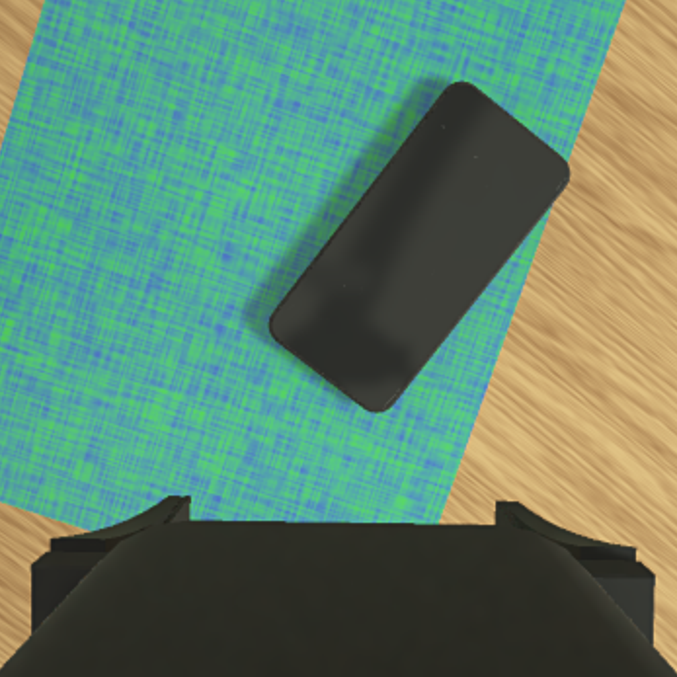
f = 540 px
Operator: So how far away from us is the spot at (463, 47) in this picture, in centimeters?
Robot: Around 24.8 centimeters.
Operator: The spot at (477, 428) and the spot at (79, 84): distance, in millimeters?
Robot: Straight line: 251 millimeters.
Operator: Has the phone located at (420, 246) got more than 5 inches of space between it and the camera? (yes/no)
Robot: Yes.
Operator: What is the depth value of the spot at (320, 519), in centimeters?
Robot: Roughly 27.3 centimeters from the viewpoint.
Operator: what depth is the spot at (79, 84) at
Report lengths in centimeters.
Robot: Its depth is about 24.9 centimeters.
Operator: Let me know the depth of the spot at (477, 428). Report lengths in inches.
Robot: It's roughly 10.6 inches from the lens.
